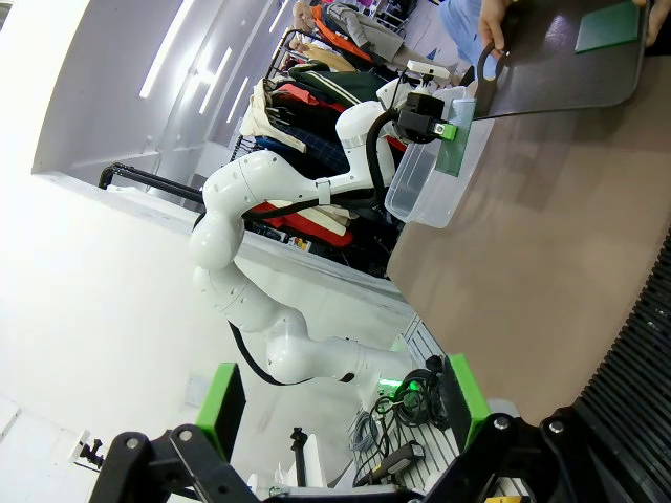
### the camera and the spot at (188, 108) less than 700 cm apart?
yes

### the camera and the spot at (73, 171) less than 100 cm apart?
no

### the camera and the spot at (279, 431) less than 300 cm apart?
yes

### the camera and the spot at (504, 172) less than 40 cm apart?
no

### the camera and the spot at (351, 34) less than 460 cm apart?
yes

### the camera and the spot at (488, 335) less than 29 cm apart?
no

